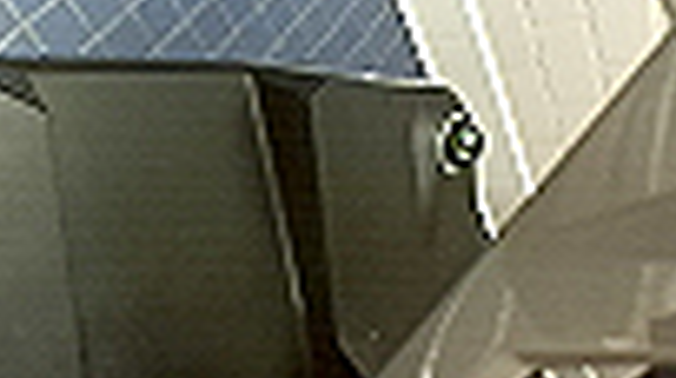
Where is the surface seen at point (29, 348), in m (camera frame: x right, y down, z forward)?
(-0.145, 0.076, 0.263)

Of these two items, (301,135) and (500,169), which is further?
(500,169)

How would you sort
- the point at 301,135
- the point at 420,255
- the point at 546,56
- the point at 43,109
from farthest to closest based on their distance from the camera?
the point at 546,56 > the point at 420,255 > the point at 301,135 > the point at 43,109

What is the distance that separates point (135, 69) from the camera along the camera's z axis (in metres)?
0.381

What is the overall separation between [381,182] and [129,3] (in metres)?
0.327

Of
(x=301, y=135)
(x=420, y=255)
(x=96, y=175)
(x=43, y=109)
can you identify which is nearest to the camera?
(x=43, y=109)

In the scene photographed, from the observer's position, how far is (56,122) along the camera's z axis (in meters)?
0.324

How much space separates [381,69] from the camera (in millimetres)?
940

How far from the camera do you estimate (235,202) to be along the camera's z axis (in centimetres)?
41.4

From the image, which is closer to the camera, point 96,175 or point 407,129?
point 96,175

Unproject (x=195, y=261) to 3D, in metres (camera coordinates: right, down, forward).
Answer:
(-0.094, 0.048, 0.381)

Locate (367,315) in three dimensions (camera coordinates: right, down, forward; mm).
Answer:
(22, 98, 466)

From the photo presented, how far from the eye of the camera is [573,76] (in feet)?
3.040

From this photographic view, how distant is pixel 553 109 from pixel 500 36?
0.477 feet

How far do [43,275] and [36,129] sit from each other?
7.1 cm

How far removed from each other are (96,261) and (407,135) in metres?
0.282

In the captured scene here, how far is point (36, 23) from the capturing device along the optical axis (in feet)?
1.689

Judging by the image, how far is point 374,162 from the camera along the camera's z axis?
477 millimetres

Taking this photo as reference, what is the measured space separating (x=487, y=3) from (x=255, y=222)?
0.636m

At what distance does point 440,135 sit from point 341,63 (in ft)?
1.200

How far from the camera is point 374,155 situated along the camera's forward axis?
477mm

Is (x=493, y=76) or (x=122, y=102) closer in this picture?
(x=122, y=102)

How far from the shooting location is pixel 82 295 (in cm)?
32.0
